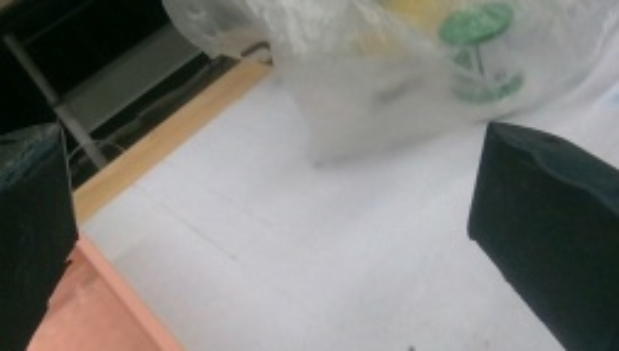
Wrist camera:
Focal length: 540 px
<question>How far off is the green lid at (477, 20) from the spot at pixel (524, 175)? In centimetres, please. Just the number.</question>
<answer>23.5</answer>
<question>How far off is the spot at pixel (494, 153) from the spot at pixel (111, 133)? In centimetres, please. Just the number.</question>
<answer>177.0</answer>
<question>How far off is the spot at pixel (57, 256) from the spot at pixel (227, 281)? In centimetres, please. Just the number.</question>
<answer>21.4</answer>
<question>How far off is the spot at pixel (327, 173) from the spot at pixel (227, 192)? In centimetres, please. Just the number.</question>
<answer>7.2</answer>
